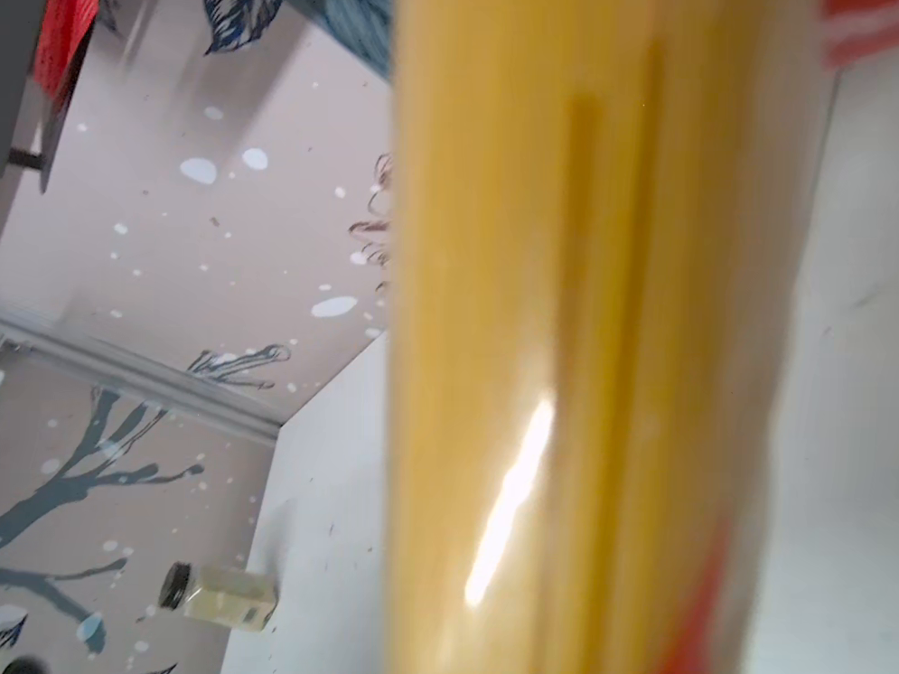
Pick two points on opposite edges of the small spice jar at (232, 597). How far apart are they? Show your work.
Actual size ≈ 11.0 cm
Opposite edges: (165, 580), (274, 608)
Size in pixels = √((274 − 165)² + (608 − 580)²) = 113 px
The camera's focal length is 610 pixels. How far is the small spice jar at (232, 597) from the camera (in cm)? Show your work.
Depth = focal length × actual size ÷ size in pixels = 610 × 11.0 ÷ 113 = 59.4 cm
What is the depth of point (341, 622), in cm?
53.5
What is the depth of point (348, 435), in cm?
68.6
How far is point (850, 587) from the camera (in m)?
0.240
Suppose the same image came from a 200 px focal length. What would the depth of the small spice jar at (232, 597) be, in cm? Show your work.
Depth = focal length × actual size ÷ size in pixels = 200 × 11.0 ÷ 113 = 19.5 cm
